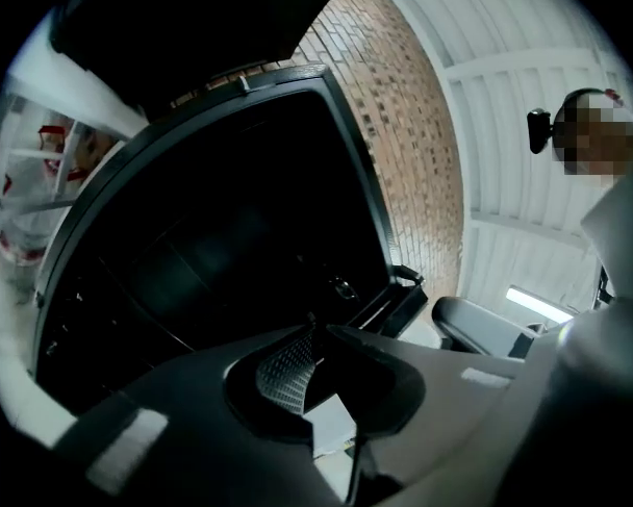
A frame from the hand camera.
Of the pair pixel x=399, y=118 and pixel x=438, y=269, the one farther out is pixel x=438, y=269.
Of pixel x=424, y=149 and pixel x=461, y=199, the one with the larger depth is pixel x=461, y=199.
Comparing how far pixel x=461, y=293 and pixel x=413, y=171 are from the camera, the farther is pixel x=461, y=293.
The camera is separated from pixel x=397, y=168 by 0.638 m.
